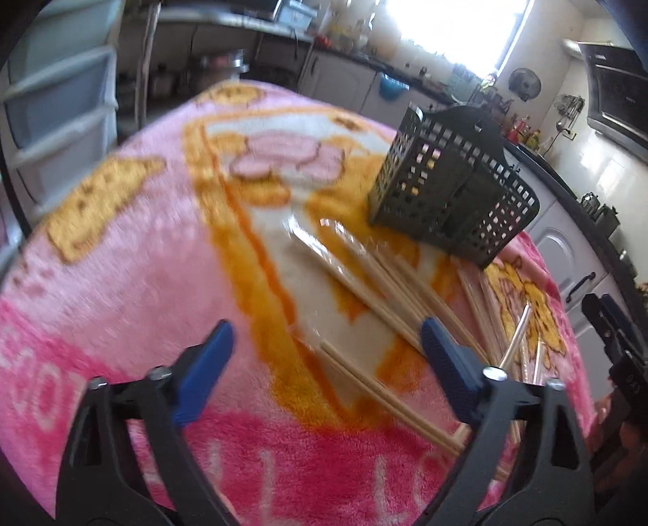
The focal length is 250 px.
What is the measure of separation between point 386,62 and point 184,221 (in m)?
2.06

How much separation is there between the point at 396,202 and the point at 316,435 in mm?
208

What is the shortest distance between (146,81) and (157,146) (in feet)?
1.34

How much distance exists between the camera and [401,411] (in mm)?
126

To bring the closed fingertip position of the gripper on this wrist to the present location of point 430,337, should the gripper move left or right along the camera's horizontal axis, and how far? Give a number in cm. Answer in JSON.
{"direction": "right", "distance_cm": 4.8}

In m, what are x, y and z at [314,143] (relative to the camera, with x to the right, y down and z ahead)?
(-0.013, -0.171, 0.347)

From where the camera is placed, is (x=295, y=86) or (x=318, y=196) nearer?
(x=318, y=196)

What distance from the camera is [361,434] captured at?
118 millimetres

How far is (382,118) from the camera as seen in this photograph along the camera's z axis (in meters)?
1.34

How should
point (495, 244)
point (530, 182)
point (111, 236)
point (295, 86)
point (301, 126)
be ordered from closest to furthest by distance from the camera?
point (111, 236)
point (495, 244)
point (301, 126)
point (530, 182)
point (295, 86)

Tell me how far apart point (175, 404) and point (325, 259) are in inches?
5.87

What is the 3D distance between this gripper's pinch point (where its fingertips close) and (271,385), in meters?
0.05

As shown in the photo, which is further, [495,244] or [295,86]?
[295,86]

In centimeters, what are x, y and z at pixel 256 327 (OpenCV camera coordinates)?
(-4.0, 4.3, 14.5)

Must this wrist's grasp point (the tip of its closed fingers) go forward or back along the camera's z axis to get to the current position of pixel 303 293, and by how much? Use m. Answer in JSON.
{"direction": "forward", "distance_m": 0.042}

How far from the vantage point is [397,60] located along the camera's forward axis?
1438 mm

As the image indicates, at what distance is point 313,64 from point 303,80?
123mm

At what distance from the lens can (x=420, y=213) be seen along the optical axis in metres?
0.24

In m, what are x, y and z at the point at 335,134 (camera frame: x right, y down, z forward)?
(0.022, -0.220, 0.404)

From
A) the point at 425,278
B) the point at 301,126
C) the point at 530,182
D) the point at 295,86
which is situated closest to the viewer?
the point at 425,278

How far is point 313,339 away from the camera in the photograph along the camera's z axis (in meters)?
0.15

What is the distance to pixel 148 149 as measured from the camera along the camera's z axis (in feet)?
0.74

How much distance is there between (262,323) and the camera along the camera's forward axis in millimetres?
148

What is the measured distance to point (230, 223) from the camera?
0.19 meters

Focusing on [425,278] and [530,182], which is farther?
[530,182]

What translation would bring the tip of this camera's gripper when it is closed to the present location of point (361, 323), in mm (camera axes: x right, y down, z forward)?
(27, 11, 40)

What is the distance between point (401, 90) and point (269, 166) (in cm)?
131.2
